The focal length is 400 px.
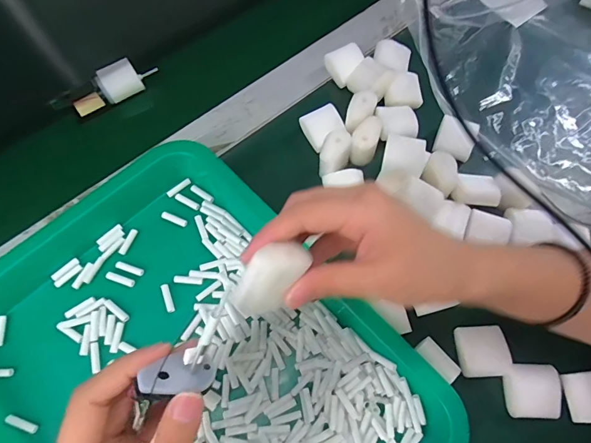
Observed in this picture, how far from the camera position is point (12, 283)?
331mm

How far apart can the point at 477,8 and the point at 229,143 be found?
32.4cm

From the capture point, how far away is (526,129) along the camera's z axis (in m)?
0.38

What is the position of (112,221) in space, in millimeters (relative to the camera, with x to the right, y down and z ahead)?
(-155, 0, 350)

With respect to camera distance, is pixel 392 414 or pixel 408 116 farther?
pixel 408 116

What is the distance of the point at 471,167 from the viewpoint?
1.195 ft

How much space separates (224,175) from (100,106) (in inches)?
6.81

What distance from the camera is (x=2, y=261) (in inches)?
13.11

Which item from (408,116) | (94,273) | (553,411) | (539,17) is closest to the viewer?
(553,411)

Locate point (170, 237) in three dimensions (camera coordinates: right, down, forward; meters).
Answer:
(-0.105, 0.014, 0.345)

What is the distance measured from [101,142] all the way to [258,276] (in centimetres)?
30.6

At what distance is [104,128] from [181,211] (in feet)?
0.46

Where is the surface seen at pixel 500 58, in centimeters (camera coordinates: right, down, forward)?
(22.0, -17.5, 41.3)

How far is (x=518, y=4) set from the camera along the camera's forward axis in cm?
44.2

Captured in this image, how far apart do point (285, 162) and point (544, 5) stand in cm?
34.8

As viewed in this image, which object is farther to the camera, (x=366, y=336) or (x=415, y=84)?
(x=415, y=84)

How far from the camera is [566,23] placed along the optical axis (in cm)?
43.4

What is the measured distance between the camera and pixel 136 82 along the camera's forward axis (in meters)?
0.41

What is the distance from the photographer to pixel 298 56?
44.2cm

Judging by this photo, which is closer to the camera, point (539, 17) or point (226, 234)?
point (226, 234)

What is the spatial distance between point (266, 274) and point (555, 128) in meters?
0.35

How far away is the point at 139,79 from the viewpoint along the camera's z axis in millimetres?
415

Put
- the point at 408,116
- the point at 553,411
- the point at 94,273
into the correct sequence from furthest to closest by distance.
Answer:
the point at 408,116 → the point at 94,273 → the point at 553,411
